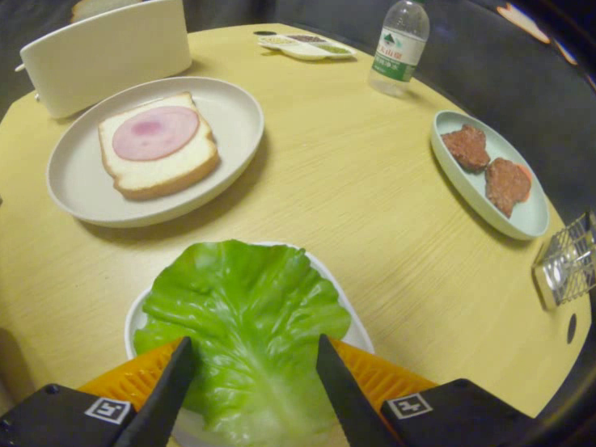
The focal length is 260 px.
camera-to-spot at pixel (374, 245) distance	19.9 centimeters
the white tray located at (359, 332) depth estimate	15.5 centimeters
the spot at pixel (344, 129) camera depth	26.8 centimeters
